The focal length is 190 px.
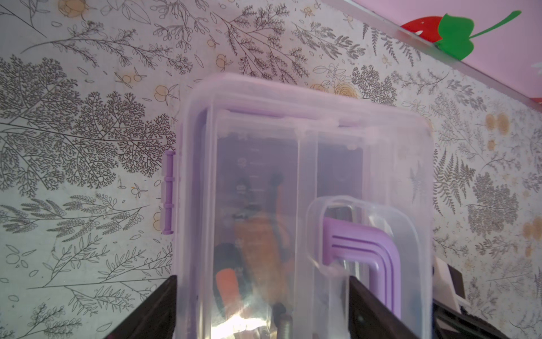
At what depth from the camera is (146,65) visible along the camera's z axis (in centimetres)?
18.2

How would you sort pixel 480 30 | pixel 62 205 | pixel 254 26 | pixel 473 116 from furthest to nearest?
pixel 473 116 > pixel 480 30 > pixel 254 26 > pixel 62 205

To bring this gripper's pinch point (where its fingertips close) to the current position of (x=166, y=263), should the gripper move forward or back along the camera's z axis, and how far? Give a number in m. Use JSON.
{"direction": "forward", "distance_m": 0.090}

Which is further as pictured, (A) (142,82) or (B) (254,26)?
(B) (254,26)

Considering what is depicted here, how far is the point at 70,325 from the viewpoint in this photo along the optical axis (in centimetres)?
16.2

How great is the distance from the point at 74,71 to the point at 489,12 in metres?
0.51

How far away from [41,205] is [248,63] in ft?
0.74

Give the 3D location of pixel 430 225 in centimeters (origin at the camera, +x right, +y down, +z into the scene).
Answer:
(25.5, 6.8, 28.7)

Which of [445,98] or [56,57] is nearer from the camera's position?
[56,57]

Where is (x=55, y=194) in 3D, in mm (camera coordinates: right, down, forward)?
(-177, 12, 160)

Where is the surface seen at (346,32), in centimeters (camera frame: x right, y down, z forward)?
(11.2, -18.3, 25.4)

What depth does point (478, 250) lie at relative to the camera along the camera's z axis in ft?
1.08

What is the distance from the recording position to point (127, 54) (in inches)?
7.01

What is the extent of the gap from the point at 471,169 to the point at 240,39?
42.3 cm

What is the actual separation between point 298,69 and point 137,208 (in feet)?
0.74

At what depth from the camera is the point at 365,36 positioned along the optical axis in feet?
0.86

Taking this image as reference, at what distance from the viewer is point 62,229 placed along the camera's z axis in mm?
161

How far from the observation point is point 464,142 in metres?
0.32

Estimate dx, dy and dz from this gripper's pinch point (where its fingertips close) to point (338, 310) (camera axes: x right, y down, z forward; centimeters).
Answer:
(4.1, 1.5, 0.6)

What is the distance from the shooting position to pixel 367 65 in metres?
0.26

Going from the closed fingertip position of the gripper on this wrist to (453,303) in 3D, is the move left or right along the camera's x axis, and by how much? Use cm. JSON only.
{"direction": "right", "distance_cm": 18.6}

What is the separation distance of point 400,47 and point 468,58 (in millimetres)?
179

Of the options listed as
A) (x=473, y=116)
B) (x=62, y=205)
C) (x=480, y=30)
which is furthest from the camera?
(x=473, y=116)

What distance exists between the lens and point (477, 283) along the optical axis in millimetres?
326

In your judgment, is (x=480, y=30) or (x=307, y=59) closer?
(x=307, y=59)

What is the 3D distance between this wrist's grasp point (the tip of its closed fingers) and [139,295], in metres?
0.15

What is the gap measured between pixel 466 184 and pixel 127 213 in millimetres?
494
